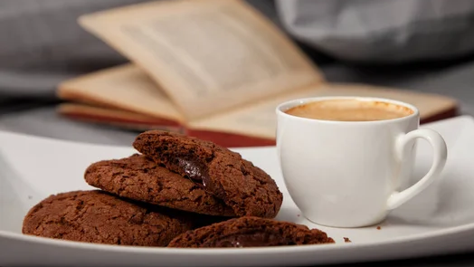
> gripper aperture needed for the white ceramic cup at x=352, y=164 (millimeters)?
60 mm
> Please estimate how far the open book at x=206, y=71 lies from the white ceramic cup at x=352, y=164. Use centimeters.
30.5 cm
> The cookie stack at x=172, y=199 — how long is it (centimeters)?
13.2 cm
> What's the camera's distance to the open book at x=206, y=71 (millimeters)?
810 mm
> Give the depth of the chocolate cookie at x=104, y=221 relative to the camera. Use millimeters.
487 mm
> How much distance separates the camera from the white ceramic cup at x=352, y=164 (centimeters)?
52.2 cm
